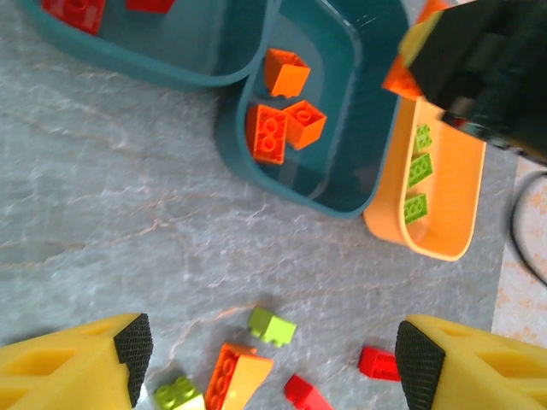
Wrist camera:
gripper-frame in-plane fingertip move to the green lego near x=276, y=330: right by 0.3 centimeters and down by 16.4 centimeters
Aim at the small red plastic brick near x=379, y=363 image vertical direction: down
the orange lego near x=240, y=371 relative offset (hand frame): left by 2.8 centimeters, down by 18.0 centimeters and forward by 12.5 centimeters
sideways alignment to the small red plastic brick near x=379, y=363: right by 12.9 centimeters
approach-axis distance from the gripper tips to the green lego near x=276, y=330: 15.7 centimeters
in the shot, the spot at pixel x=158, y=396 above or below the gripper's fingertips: below
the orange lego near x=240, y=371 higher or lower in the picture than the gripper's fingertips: lower
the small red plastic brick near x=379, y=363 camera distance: 40.6 centimeters
